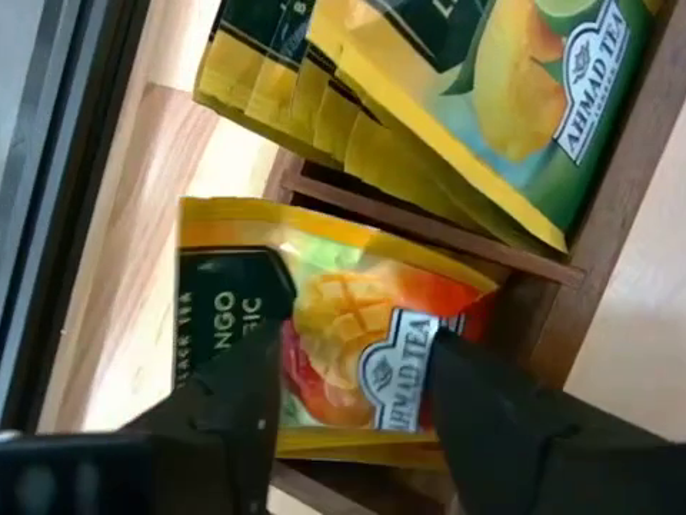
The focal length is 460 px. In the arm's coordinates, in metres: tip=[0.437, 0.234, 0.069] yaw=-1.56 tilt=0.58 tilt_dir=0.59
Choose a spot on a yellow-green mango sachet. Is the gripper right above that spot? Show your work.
Yellow-green mango sachet: pixel (333, 336)
Where the gripper would land: (358, 342)
Offset right in the image ≈ -0.002 m
Offset up in the image ≈ 0.001 m
Image right, in the arm's axes = (cos(yaw), sin(yaw)) = (cos(-1.56), sin(-1.56)) = (0.011, -1.000)
Image up, in the arm's axes = (-sin(yaw), cos(yaw)) = (1.000, 0.011)
Move = offset right × image right + offset up × image up = -0.002 × (0.011, -1.000) + 0.001 × (1.000, 0.011) = (0.001, 0.002) m
New position = tip + move = (0.437, 0.234) + (0.001, 0.002) = (0.438, 0.236) m
Distance to move = √(0.001² + 0.002²) = 0.002 m
Lined up (within 0.02 m)? 0.002 < 0.02, so yes
